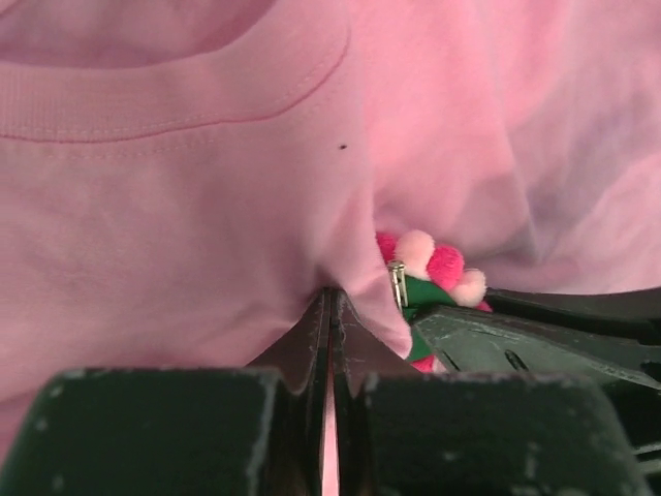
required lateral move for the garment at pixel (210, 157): left
